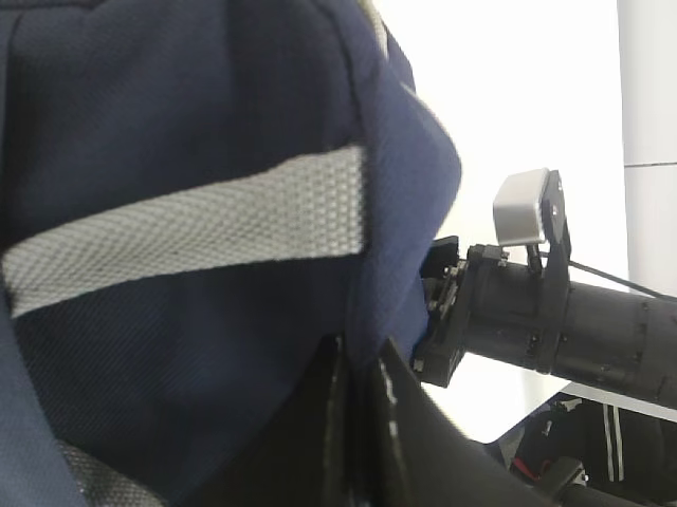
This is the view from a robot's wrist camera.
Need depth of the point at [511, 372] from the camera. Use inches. Estimated at 21.7 inches.
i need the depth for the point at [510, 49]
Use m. It's 0.528 meters away.
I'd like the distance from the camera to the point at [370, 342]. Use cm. I'd estimate 10.0 centimeters.
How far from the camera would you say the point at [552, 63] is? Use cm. Maybe 59.0 centimeters.
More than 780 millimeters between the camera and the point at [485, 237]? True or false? false
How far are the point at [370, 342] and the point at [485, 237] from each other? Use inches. Looks like 17.0 inches.
